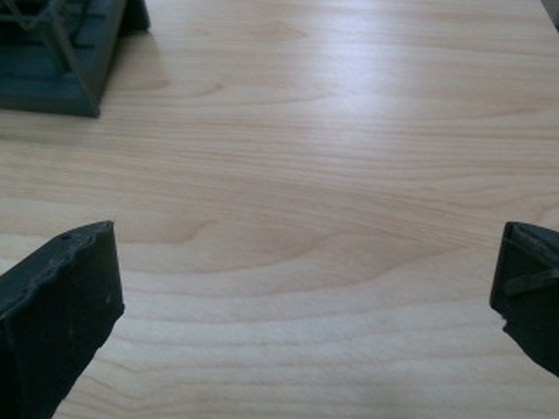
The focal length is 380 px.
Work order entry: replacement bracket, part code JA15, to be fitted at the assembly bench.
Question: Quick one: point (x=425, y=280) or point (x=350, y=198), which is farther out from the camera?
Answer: point (x=350, y=198)

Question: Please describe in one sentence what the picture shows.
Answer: The picture shows a mostly bare, light wood-grain surface with two black gripper fingers at the lower sides and part of a dark object in the upper left corner.

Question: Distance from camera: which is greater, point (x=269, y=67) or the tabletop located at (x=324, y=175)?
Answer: point (x=269, y=67)

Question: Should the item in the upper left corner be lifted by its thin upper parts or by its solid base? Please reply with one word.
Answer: Base

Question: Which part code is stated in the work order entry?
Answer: The part code stated is JA15.

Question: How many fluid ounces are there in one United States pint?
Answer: There are 16 fluid ounces in one United States pint.

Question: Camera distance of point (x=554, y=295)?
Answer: 0.071 m

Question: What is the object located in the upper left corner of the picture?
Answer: It is a dark, rigid item with a flat base and raised, frame-like parts, only partly in view.

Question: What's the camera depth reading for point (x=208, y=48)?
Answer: 0.251 m

